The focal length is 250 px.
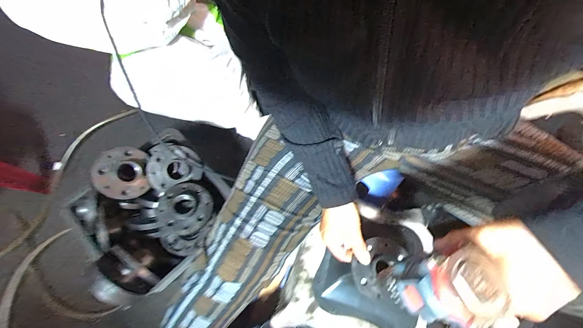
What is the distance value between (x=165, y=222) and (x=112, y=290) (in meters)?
0.12

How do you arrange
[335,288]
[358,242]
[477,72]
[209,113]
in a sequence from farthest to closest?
1. [209,113]
2. [335,288]
3. [358,242]
4. [477,72]

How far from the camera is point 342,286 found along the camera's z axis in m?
0.43

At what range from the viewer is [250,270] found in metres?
0.36

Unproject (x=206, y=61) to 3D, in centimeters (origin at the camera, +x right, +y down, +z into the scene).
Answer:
(-23.0, -27.7, 66.5)

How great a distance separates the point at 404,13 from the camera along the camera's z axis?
15.7cm

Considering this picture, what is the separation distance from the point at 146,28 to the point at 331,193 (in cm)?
46.1

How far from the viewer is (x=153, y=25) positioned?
0.49 metres

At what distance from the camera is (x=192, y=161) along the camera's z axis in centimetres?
50.4

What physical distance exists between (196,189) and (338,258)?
294 millimetres

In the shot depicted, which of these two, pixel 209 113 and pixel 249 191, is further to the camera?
pixel 209 113

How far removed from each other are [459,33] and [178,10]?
560 mm

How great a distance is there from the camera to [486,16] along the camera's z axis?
6.30 inches

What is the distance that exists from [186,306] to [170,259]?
9.6cm

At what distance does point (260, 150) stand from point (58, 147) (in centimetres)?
98.6

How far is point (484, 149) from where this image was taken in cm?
40.7

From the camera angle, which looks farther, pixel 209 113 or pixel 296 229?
pixel 209 113

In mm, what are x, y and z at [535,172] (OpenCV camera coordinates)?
(359, 12, 363)

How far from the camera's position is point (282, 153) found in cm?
40.7

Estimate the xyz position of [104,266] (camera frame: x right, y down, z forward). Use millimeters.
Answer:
(-306, 168, 404)

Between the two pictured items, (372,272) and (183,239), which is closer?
(372,272)

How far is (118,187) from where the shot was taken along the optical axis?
0.46m

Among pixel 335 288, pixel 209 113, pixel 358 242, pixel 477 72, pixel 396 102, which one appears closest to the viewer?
pixel 477 72
